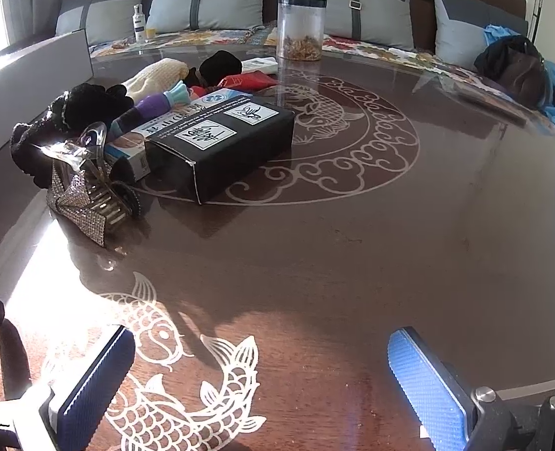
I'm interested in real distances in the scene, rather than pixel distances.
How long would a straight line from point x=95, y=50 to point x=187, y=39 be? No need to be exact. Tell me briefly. Around 45cm, point to point.
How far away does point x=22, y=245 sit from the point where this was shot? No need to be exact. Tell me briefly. It's roughly 16cm from the lens.
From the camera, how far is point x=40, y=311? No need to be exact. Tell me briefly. Estimated at 13cm.
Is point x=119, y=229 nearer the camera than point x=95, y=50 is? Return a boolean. True
